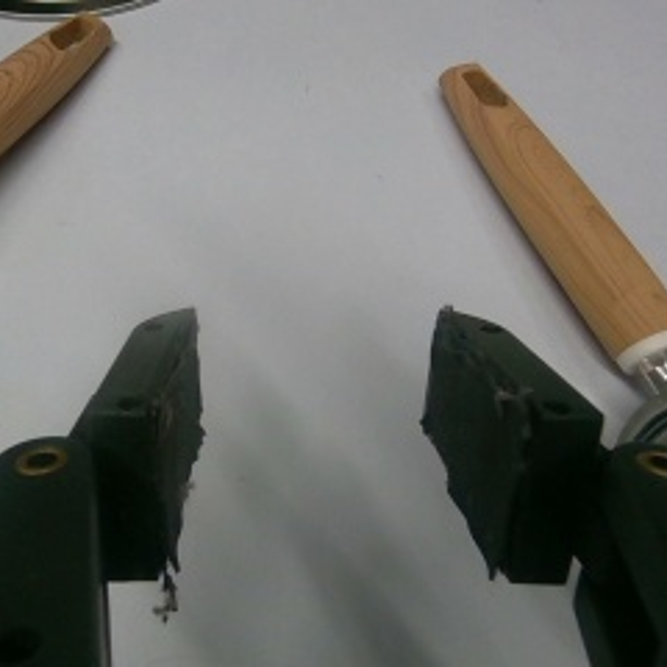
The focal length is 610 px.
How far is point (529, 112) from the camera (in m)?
0.217
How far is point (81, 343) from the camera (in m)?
0.172
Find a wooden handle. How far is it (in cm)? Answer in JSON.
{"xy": [637, 323], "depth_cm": 15.2}
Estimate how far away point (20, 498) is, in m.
0.063
